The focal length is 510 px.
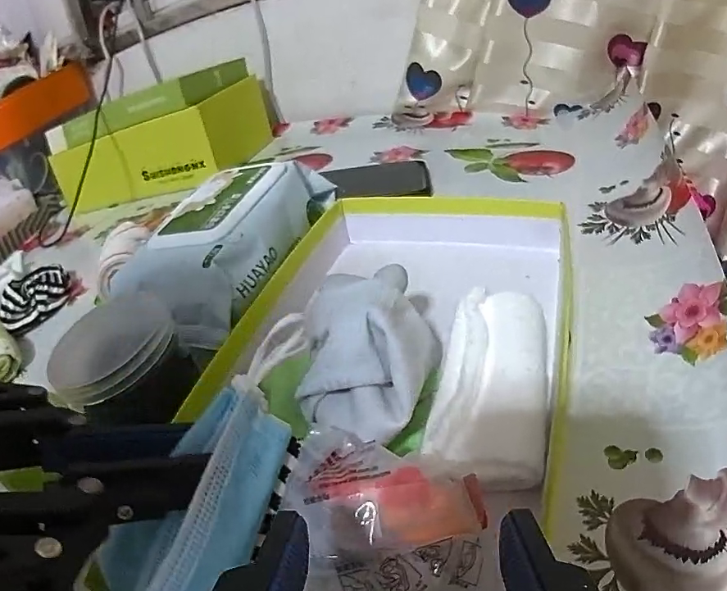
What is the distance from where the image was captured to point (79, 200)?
1.989ft

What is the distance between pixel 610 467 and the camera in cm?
17.7

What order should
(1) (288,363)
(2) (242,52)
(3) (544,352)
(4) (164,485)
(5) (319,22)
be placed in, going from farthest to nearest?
1. (2) (242,52)
2. (5) (319,22)
3. (1) (288,363)
4. (3) (544,352)
5. (4) (164,485)

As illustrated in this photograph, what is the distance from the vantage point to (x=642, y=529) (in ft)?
0.496

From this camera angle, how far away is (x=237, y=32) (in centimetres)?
61.7

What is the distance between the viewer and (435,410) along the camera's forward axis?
18.6 centimetres

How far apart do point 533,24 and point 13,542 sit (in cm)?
55.8

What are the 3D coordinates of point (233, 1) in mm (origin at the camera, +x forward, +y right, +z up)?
(594, -181, 412)

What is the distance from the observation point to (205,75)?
519mm

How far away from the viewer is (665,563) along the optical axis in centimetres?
13.7

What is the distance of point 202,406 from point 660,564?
0.201 meters

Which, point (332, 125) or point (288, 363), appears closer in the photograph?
point (288, 363)

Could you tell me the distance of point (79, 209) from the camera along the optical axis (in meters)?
0.616

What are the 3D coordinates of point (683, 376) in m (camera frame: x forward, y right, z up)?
(0.198, 0.148, -0.032)

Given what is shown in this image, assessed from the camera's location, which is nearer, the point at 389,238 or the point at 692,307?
the point at 692,307

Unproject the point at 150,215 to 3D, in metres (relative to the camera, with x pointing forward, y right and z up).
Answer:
(0.520, -0.233, 0.096)

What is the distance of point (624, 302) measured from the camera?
0.255 m

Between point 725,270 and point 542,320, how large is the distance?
1.410ft

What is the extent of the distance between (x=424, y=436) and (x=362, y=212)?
19.7 centimetres

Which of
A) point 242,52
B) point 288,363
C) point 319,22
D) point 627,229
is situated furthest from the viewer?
point 242,52

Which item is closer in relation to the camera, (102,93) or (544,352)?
(544,352)

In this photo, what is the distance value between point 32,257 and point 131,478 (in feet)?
1.778

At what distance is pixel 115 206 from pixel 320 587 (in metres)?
0.579
